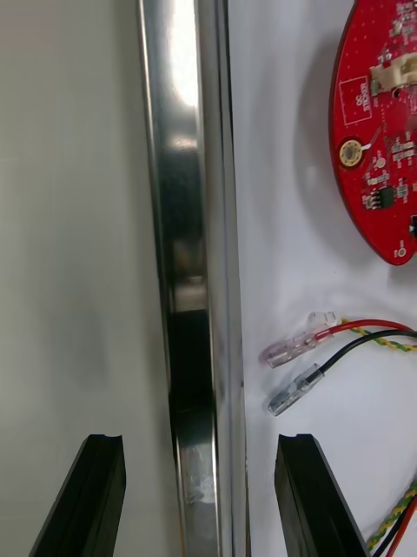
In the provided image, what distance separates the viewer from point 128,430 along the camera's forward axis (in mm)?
125

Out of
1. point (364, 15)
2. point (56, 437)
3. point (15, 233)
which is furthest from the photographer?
point (56, 437)

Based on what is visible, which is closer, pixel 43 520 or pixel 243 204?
pixel 243 204

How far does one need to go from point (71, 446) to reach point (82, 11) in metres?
0.136

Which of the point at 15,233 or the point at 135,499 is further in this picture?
the point at 135,499

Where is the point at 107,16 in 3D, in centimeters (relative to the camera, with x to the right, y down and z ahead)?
(-2.3, -6.5, 8.5)

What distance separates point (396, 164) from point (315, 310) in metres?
0.048

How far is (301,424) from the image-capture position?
0.126 metres

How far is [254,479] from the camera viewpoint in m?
0.133

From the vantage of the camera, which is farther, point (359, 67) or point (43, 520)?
point (43, 520)

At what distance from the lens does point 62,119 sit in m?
0.091

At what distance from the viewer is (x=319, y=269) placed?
0.352 feet

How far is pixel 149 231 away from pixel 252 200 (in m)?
0.031

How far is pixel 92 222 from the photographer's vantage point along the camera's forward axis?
0.328 ft

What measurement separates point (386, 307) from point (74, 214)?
0.103 m

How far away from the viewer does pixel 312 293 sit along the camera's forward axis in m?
0.110

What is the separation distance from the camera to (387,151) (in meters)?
0.085

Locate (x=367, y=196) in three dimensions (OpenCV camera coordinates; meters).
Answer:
(0.043, -0.021, 0.087)

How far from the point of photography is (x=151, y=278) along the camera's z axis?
0.352 ft

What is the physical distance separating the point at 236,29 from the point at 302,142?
33 millimetres

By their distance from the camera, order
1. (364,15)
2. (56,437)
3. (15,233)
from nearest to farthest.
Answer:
(364,15) < (15,233) < (56,437)

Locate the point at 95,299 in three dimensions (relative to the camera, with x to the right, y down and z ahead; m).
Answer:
(-0.033, 0.007, 0.109)

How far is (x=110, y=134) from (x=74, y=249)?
35 mm
